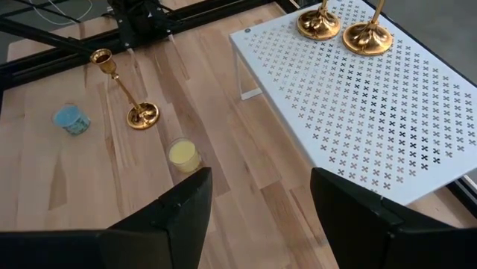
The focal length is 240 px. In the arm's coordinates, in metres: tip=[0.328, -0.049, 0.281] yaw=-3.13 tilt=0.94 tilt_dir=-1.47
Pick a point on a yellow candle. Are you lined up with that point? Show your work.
Yellow candle: pixel (184, 157)
Where the gripper would land if lowered straight down: (270, 257)
Offset right in the image ≈ -0.134 m
Offset up in the image ≈ 0.146 m
Image right, in the arm's axes = (cos(yaw), sin(yaw)) = (cos(-3.13), sin(-3.13)) = (-1.000, -0.012)
Image up, in the arm's axes = (-sin(yaw), cos(yaw)) = (0.012, -1.000)
Move = offset right · image right + offset up · image up = -0.134 · (-1.000, -0.012) + 0.146 · (0.012, -1.000) = (0.136, -0.144) m
Goal = tip + move = (0.328, -0.049) + (0.136, -0.144) = (0.464, -0.193) m
Length of the move = √(0.136² + (-0.144)²) = 0.198 m
Lined up (within 0.02 m)? 0.198 ≥ 0.02, so no
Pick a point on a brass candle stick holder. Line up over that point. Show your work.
Brass candle stick holder: pixel (318, 25)
Where the gripper would land if lowered straight down: (270, 257)
Offset right in the image ≈ 0.089 m
Offset up in the image ≈ 0.288 m
Image right, in the arm's axes = (cos(yaw), sin(yaw)) = (cos(-3.13), sin(-3.13)) = (-1.000, -0.012)
Image up, in the arm's axes = (-sin(yaw), cos(yaw)) = (0.012, -1.000)
Move = offset right · image right + offset up · image up = 0.089 · (-1.000, -0.012) + 0.288 · (0.012, -1.000) = (-0.086, -0.289) m
Goal = tip + move = (0.328, -0.049) + (-0.086, -0.289) = (0.242, -0.338) m
Length of the move = √((-0.086)² + (-0.289)²) = 0.302 m
Already lined up (within 0.02 m)? 0.302 ≥ 0.02, so no
